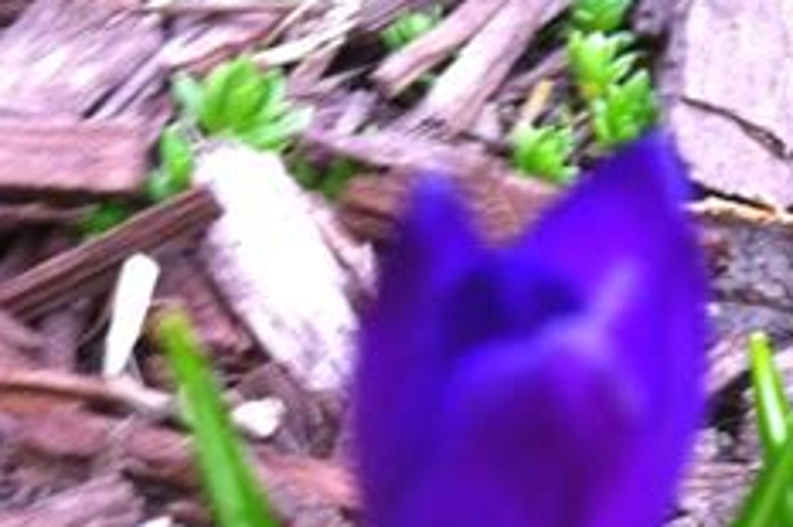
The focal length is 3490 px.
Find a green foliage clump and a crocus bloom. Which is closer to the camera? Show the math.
Green foliage clump: at (222, 117), depth: about 38.1 cm
Crocus bloom: at (519, 447), depth: about 20.8 cm
Comparison: 20.8 < 38.1
Closer: crocus bloom
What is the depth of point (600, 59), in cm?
40.6
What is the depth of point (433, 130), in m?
0.403
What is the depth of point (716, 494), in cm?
36.7
